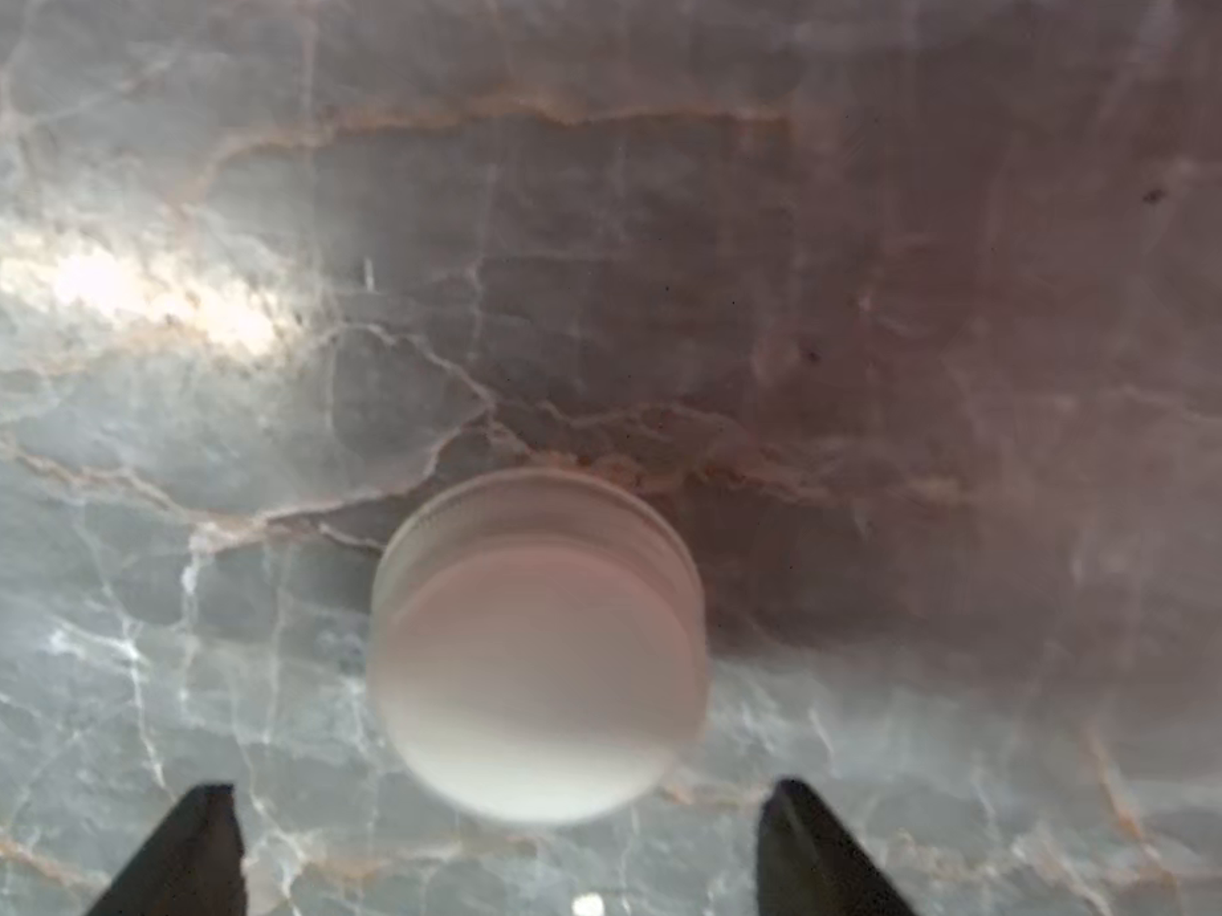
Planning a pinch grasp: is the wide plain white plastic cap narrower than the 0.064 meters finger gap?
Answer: Yes
